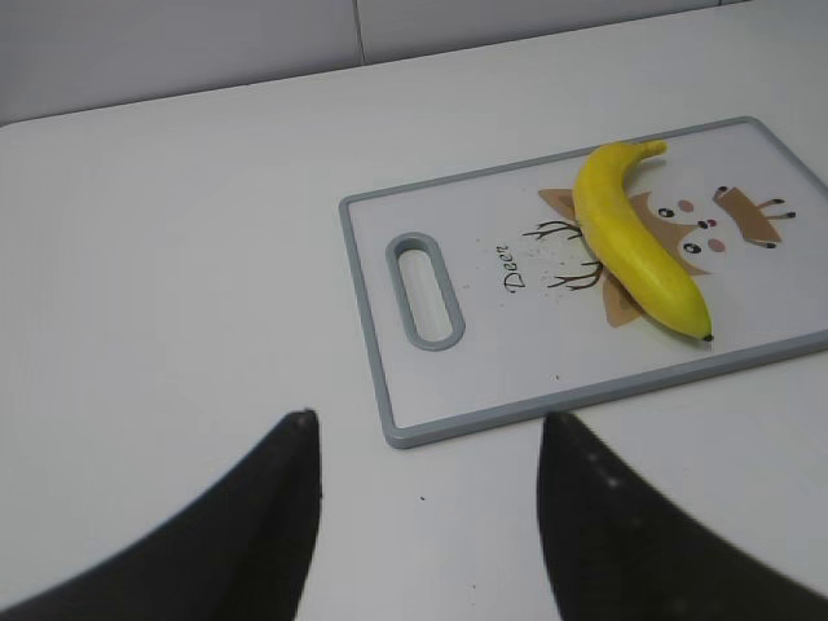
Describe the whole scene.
A white board with a grey rim and a grey-rimmed handle slot rests on a white surface, decorated with a cartoon deer and the word "Deer". A yellow banana lies on top of it, partly covering the deer drawing. Two dark, blurry gripper fingers show at the bottom of the view.
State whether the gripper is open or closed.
Open, with its fingers apart.
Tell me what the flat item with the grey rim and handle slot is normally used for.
Cutting and preparing food.
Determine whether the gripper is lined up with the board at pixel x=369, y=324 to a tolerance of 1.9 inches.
No
